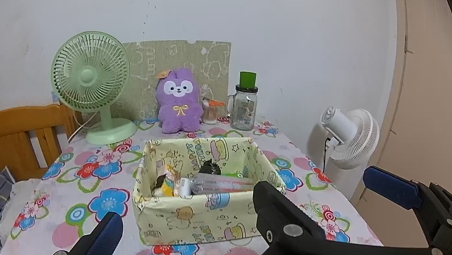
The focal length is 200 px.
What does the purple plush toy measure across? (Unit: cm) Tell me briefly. I'd put it at 12.3 cm.
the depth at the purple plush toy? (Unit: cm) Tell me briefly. Maybe 57.9 cm.
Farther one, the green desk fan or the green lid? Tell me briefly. The green lid is deeper.
